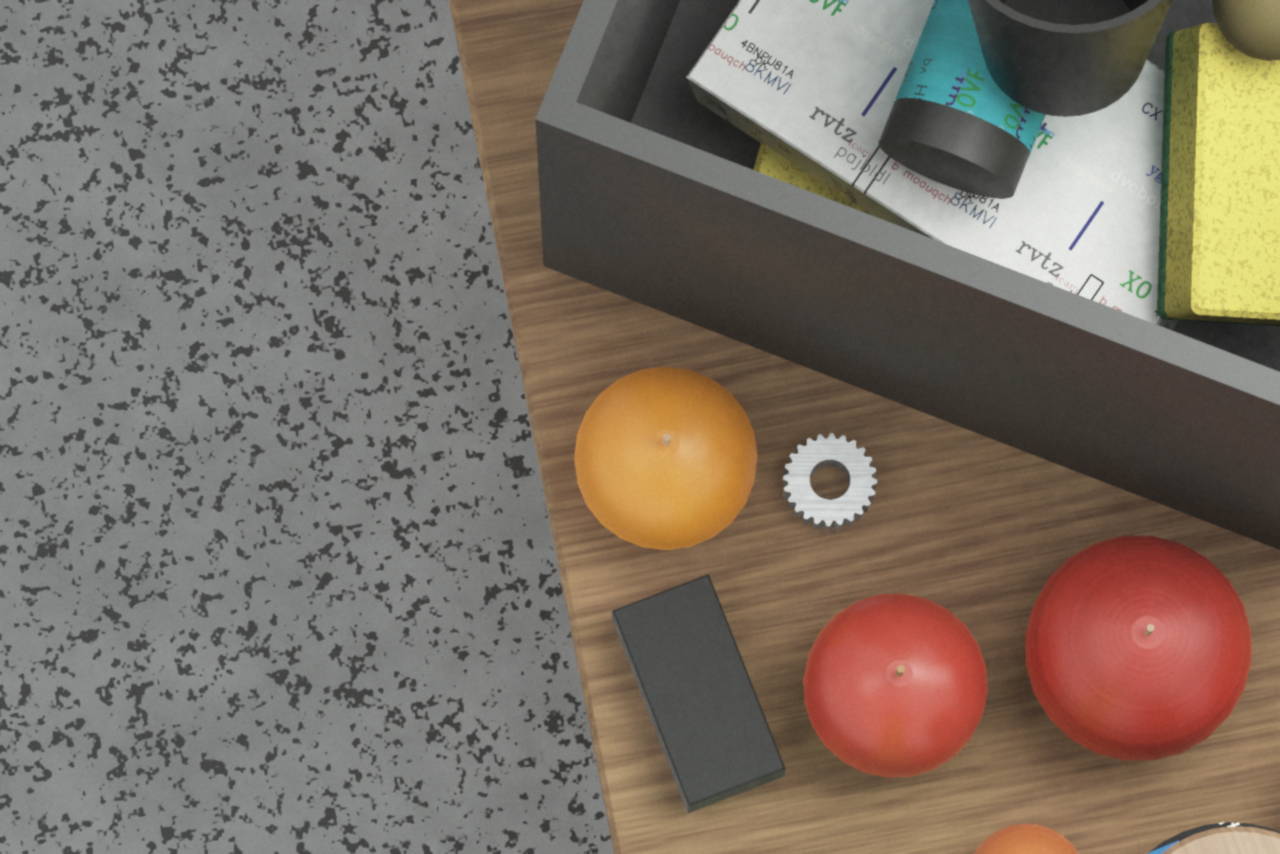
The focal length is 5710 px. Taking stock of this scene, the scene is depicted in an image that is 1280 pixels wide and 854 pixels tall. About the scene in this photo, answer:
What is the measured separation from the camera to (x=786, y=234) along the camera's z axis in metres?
1.847

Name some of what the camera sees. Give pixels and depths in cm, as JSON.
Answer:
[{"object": "box", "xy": [698, 693], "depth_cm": 199.2}]

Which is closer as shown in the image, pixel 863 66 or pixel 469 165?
pixel 863 66

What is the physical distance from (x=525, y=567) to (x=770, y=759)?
942 millimetres

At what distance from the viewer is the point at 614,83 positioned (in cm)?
193.3

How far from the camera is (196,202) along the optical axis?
295.8 cm

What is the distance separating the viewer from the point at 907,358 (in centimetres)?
195.8

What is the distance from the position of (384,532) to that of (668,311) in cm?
90.7

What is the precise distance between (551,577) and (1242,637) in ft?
3.249

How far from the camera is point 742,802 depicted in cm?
200.8

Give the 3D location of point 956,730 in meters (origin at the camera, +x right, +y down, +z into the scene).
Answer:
(0.109, 0.105, 1.967)

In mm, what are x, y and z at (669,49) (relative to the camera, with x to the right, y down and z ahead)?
(11, -136, 2056)

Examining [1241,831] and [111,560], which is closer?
[1241,831]

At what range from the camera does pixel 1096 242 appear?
1.962m

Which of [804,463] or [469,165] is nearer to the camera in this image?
[804,463]

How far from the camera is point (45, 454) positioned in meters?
2.933

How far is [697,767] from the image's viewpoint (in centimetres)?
198.8

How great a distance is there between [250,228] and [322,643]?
22.1cm
